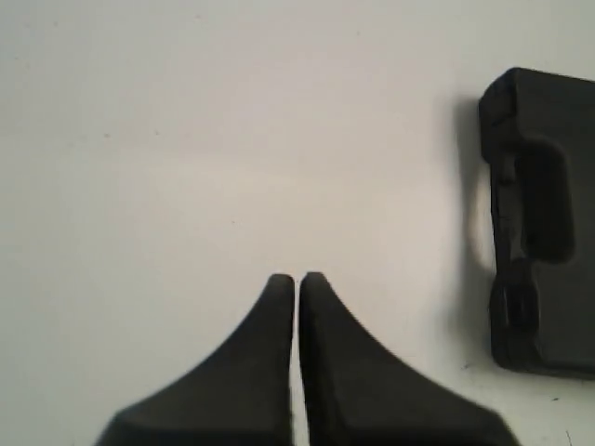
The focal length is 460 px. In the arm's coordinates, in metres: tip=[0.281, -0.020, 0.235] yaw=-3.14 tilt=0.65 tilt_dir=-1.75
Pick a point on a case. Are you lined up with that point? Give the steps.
Case: at (539, 223)
Where the gripper would land if lowered vertically: (252, 331)
Offset right in the image ≈ 0.237 m
Offset up in the image ≈ 0.090 m
Image right, in the arm's axes = (cos(yaw), sin(yaw)) = (cos(-3.14), sin(-3.14)) = (-1.000, -0.002)
Image up, in the arm's axes = (-sin(yaw), cos(yaw)) = (0.002, -1.000)
Move = offset right * image right + offset up * image up = 0.237 * (-1.000, -0.002) + 0.090 * (0.002, -1.000) = (-0.237, -0.090) m
New position = tip + move = (0.281, -0.020) + (-0.237, -0.090) = (0.044, -0.110) m
Length of the move = sqrt((-0.237)^2 + (-0.090)^2) = 0.254 m
Lined up (within 0.02 m)? 0.254 >= 0.02, so no
